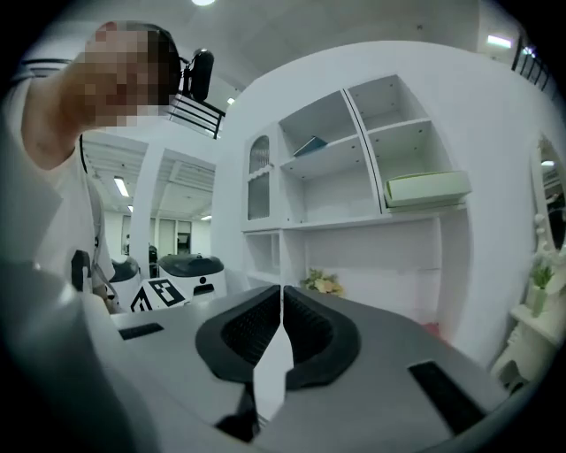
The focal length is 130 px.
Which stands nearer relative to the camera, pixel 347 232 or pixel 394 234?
pixel 394 234

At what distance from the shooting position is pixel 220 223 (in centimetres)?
149.8

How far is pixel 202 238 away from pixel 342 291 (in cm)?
681.2

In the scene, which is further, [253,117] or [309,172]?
[253,117]

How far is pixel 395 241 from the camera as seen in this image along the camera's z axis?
51.0 centimetres

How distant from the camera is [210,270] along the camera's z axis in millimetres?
948

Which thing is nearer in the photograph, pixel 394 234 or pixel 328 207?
pixel 394 234

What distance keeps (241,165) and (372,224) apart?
1.284 meters

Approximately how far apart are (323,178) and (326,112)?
374 mm

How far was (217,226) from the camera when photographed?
1542mm

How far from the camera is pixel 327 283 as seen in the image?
0.606 meters

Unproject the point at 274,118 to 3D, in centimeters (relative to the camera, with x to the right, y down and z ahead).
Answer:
(-8.6, -97.4, 106.1)

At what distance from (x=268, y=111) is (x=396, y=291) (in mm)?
1725

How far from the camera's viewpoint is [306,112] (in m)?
0.614

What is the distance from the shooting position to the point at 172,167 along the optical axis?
1871 mm

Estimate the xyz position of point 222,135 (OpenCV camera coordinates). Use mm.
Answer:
(-981, -1396, 1820)

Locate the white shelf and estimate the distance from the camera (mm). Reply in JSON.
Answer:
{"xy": [354, 221], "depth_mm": 438}

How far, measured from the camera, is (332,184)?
28.10 inches

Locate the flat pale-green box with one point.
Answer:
(426, 188)
